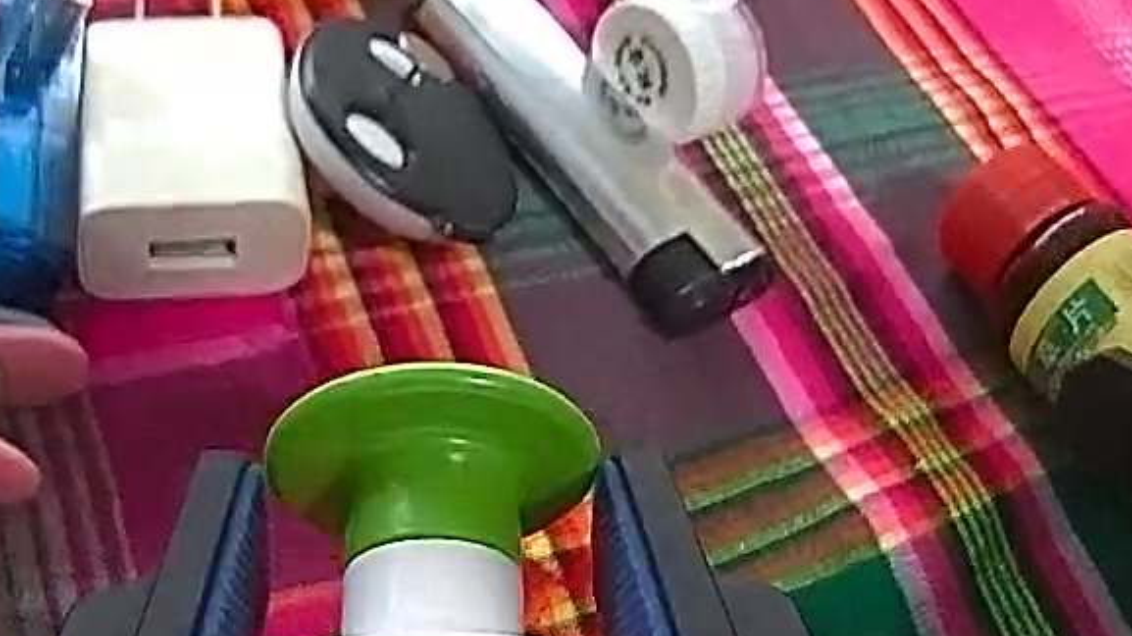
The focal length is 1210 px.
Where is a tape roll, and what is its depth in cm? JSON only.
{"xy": [677, 57], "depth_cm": 19.8}
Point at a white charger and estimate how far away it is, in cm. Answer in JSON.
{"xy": [185, 173], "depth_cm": 16.3}
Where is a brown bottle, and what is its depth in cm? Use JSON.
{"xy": [1083, 281], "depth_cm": 17.2}
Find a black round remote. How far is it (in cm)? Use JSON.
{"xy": [393, 134], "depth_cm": 17.7}
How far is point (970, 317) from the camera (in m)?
0.20
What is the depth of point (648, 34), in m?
0.20
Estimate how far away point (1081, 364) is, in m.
0.16
